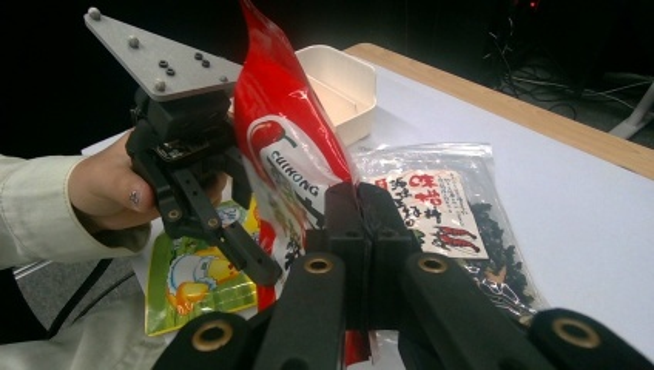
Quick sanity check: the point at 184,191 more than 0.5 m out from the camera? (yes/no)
no
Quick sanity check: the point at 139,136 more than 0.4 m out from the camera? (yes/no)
no
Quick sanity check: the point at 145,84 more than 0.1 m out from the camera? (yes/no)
yes
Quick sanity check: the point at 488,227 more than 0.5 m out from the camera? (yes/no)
no
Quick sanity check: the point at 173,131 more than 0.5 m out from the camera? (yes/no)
no
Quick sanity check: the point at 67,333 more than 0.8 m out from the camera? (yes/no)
no
